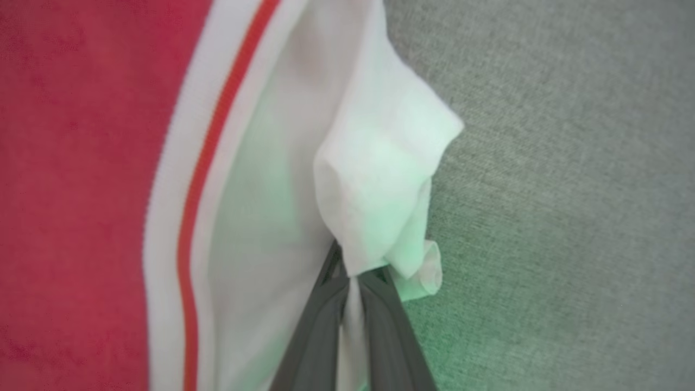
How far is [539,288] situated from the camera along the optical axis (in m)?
0.095

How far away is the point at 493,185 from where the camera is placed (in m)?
0.088

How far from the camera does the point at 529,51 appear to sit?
0.285 ft

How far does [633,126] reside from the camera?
0.096 m

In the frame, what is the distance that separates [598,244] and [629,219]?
0.017 meters

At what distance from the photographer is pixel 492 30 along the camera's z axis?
84 mm

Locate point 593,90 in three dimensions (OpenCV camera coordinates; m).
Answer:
(0.089, -0.037, 0.092)

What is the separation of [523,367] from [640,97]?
0.365ft

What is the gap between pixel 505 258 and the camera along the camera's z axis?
0.092m

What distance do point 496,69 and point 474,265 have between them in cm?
6.5

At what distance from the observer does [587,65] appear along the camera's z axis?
0.091m

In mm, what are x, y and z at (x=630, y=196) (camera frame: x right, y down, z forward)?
(109, 0, 98)

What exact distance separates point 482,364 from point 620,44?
128mm

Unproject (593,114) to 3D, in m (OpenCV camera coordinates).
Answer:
(0.089, -0.029, 0.093)

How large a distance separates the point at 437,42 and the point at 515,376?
0.397ft

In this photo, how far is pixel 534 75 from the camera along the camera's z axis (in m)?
0.088

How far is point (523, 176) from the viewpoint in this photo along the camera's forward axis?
8.9cm

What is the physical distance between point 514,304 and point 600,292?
0.037 m
